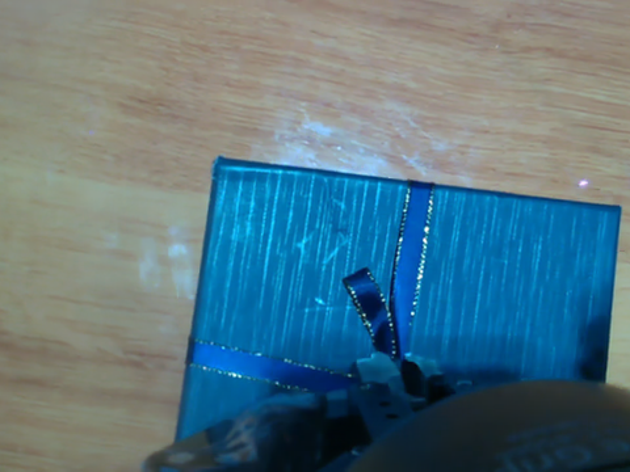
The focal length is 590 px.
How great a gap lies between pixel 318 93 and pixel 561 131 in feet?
0.402

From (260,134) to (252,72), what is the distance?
3.3 centimetres

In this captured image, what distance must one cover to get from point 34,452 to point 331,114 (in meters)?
0.224

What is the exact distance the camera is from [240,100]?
305 mm

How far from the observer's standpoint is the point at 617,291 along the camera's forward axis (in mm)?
296

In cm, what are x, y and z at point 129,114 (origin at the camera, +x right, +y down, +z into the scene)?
(-9.6, -6.3, 30.4)

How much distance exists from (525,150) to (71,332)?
24.5cm

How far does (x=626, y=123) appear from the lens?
0.303 meters

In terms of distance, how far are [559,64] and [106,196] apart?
23.8 cm

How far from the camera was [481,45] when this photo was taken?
0.306 meters

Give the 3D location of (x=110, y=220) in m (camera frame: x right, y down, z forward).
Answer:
(-0.104, -0.008, 0.299)

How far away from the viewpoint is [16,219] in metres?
0.299

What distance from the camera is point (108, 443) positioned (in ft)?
0.948

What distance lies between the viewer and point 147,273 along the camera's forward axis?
11.69 inches

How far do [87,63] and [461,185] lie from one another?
0.663 ft

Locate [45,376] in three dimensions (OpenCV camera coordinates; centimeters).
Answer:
(-13.4, 7.0, 29.2)

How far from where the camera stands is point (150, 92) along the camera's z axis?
1.001 feet

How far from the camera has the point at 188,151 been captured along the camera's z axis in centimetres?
30.2
